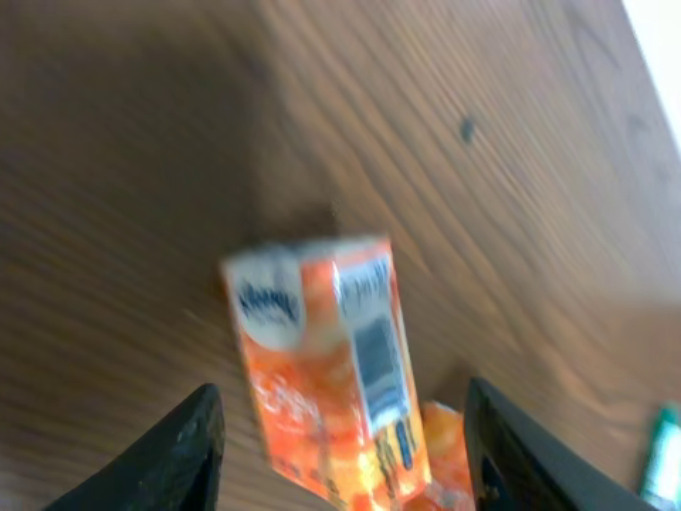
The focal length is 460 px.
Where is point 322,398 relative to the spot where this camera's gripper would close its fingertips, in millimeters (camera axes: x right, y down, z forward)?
(-4, 3, 25)

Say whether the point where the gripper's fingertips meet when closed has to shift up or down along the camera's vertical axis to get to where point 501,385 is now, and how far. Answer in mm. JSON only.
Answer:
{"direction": "down", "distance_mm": 37}

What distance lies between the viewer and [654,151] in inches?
17.78

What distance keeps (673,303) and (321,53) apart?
1.561 ft

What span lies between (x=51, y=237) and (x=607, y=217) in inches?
14.85

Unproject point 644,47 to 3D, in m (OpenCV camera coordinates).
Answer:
(0.290, -0.198, 0.435)

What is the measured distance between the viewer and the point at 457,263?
23.1 centimetres

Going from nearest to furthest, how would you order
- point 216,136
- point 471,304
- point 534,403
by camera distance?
point 216,136
point 471,304
point 534,403

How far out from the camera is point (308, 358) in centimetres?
12.0

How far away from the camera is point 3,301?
4.38 inches

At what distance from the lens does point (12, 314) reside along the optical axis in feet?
0.368

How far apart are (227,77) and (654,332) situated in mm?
455

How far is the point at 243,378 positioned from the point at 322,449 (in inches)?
1.60

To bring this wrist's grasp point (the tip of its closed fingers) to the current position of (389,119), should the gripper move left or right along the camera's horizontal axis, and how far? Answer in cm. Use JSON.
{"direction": "right", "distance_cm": 2.3}

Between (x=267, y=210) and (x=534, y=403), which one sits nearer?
(x=267, y=210)

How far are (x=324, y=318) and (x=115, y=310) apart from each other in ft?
0.198

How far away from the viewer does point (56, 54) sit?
0.120m

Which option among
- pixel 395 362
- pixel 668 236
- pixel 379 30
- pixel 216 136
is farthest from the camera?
pixel 668 236

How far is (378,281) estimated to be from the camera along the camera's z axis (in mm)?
120

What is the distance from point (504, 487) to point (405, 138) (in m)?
0.160

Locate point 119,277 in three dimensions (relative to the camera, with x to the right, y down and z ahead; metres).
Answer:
(-0.062, 0.006, 0.129)

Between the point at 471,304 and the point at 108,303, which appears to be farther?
the point at 471,304

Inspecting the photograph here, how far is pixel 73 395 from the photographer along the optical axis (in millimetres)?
120

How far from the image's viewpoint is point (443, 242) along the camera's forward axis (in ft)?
0.736

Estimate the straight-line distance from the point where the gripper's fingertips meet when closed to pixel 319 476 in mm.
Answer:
44

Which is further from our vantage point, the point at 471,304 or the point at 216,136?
the point at 471,304

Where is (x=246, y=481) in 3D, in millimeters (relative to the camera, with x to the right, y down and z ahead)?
(-31, 75, 152)
